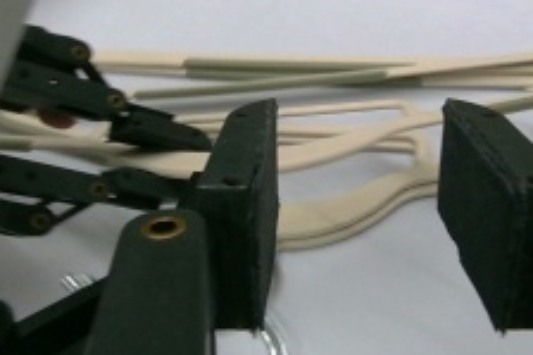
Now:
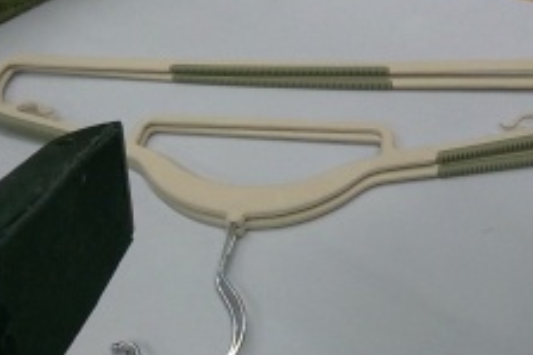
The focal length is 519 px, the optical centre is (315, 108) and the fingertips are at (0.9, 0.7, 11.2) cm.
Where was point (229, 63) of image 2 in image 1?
[247, 57]
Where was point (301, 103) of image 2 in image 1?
[327, 104]
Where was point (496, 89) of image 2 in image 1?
[532, 89]
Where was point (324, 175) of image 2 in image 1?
[361, 189]
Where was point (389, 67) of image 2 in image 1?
[417, 63]
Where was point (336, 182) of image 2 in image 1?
[372, 198]
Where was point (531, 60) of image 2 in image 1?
out of view
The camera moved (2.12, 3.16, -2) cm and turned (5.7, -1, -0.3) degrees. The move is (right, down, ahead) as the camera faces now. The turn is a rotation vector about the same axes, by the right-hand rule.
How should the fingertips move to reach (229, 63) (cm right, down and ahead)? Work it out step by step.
Match in image 1: (247, 57)
Lens distortion: small
Without the rotation = (247, 57) rotated by (-5.7, 1, 0.3) degrees = (257, 109)
Disparity in y = 109 − 63 = 46 px
Pixels from centre = 109 − 108 = 1 px
Depth = (focal length × move down − pixels from centre × move ahead) / disparity = (519 × 3.16 − 1 × (-2)) / 46 = (1640.04 − (-2)) / 46 = 1642.04 / 46 = 35.7 cm
Right of the camera = (x − centre x) × depth / focal length = (229 − 315) × 35.7 / 519 = -5.9 cm
Down from the camera = (y − centre y) × depth / focal length = (63 − 108) × 35.7 / 519 = -3.1 cm
Offset = (right, down, depth) − fingertips = (-5.9, -3.1, 35.7) − (0.9, 0.7, 11.2) = (-6.8, -3.8, 24.5) cm
Is that point where the fingertips would close? no
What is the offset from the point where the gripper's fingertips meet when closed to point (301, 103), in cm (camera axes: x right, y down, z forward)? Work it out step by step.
Match in image 1: (327, 104)
Lens distortion: small
Without the rotation = (327, 104) rotated by (-5.7, 1, 0.3) degrees = (336, 156)
Disparity in y = 156 − 103 = 53 px
Pixels from centre = 156 − 108 = 48 px
Depth = (focal length × move down − pixels from centre × move ahead) / disparity = (519 × 3.16 − 48 × (-2)) / 53 = (1640.04 − (-96)) / 53 = 1736.04 / 53 = 32.8 cm
Right of the camera = (x − centre x) × depth / focal length = (301 − 315) × 32.8 / 519 = -0.9 cm
Down from the camera = (y − centre y) × depth / focal length = (103 − 108) × 32.8 / 519 = -0.3 cm
Offset = (right, down, depth) − fingertips = (-0.9, -0.3, 32.8) − (0.9, 0.7, 11.2) = (-1.8, -1.0, 21.6) cm
Is that point where the fingertips would close? no
